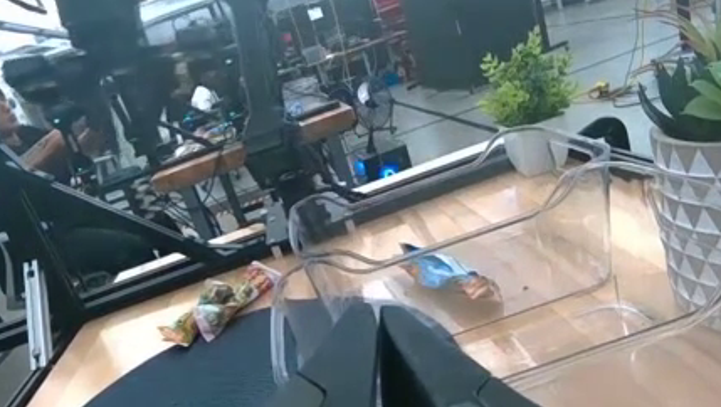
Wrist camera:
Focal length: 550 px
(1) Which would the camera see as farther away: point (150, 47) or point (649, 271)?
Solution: Point (150, 47)
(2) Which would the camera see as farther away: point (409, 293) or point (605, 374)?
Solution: Point (409, 293)
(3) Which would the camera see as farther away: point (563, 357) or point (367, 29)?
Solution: Point (367, 29)
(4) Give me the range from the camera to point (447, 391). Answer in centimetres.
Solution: 6.9cm
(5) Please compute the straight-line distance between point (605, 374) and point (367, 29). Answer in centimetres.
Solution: 468.6cm
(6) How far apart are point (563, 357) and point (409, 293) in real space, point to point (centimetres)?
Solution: 18.0cm
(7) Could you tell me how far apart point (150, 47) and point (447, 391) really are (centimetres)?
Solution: 51.9cm
